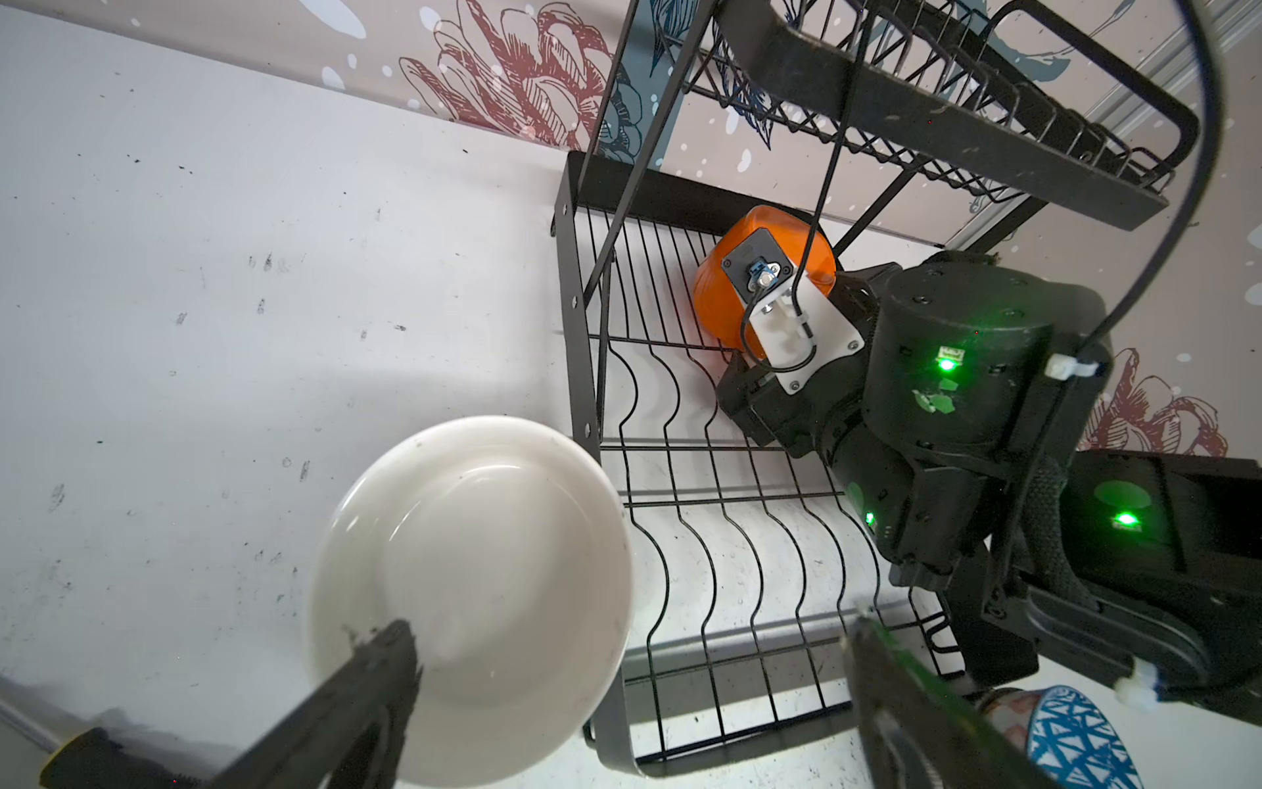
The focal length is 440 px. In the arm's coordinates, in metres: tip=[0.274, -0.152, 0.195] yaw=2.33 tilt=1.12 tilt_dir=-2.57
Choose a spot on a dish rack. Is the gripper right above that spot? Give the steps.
Dish rack: at (760, 568)
Where the gripper would land: (503, 692)
Gap right in the picture ~ 0.165 m
Gap up in the picture ~ 0.069 m
Picture right, in the arm's axes = (cos(yaw), sin(yaw)) = (cos(2.33), sin(2.33)) = (-0.688, 0.725)
Picture up, in the arm's axes = (-sin(yaw), cos(yaw)) = (-0.725, -0.688)
Move = gap right * picture right + gap up * picture up = 0.165 * (-0.688, 0.725) + 0.069 * (-0.725, -0.688) = (-0.164, 0.072) m
New position = tip + move = (0.274, -0.152) + (-0.164, 0.072) = (0.110, -0.080) m
Length of the move = sqrt((-0.164)**2 + 0.072**2) = 0.179 m
Lined up (within 0.02 m)? 0.179 >= 0.02, so no
